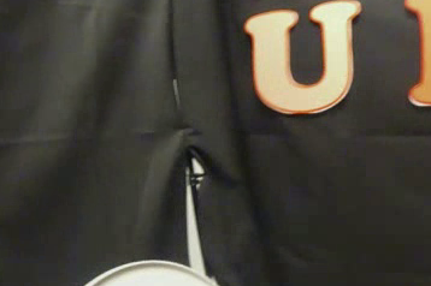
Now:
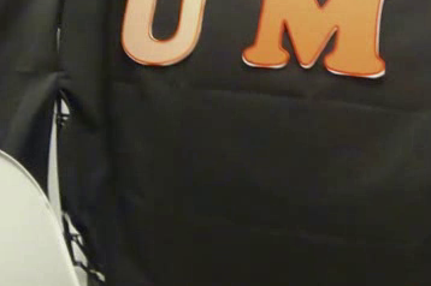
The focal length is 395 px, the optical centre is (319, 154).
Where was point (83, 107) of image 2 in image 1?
[216, 163]
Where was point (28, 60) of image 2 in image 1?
[146, 120]
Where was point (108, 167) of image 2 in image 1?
[259, 223]
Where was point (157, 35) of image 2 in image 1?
[299, 79]
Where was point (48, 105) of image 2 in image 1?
[179, 167]
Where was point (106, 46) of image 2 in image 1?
[233, 94]
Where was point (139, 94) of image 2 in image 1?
[286, 146]
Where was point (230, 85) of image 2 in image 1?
[397, 129]
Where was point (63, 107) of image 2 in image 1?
[195, 167]
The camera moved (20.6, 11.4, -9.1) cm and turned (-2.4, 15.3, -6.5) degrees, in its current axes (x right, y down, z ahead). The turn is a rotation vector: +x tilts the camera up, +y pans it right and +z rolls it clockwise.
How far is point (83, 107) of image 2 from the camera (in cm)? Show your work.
Same point in image 1: (216, 163)
Lens distortion: too large to triangulate
Depth by eye ≈ 124.9 cm
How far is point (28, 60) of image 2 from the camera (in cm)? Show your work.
Same point in image 1: (146, 120)
Lens distortion: too large to triangulate
Depth by eye ≈ 107.6 cm
